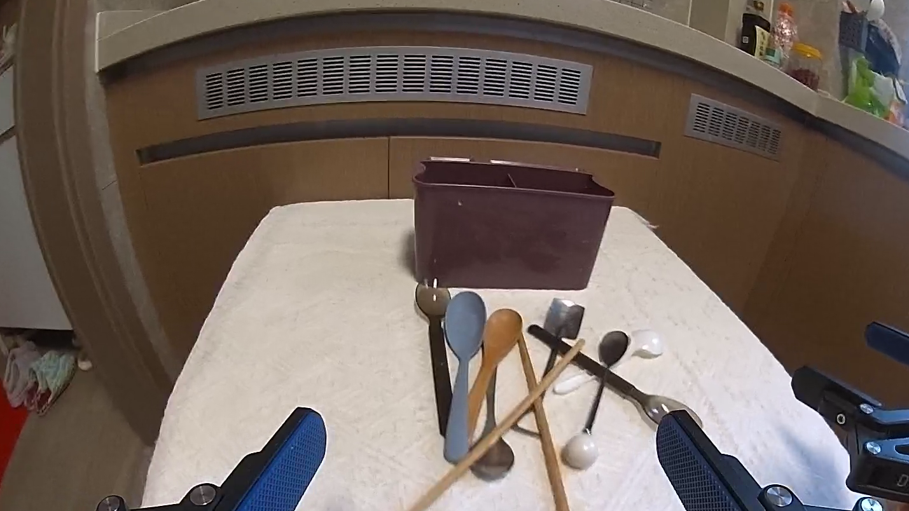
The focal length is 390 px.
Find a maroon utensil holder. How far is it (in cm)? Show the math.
Pixel: (490, 224)
Edges: (414, 222), (603, 230)
Apparent size = sqrt((603 - 414)**2 + (230 - 222)**2) = 189 px
True size ~ 17.7 cm
Distance = focal length * true size / apparent size = 390 * 17.7 / 189 = 36.5 cm
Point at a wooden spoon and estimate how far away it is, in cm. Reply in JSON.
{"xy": [504, 325], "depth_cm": 32.6}
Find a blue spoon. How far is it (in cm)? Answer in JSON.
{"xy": [465, 313], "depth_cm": 32.5}
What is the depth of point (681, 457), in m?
0.090
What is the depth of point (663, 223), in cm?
68.2
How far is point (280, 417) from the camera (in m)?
0.231
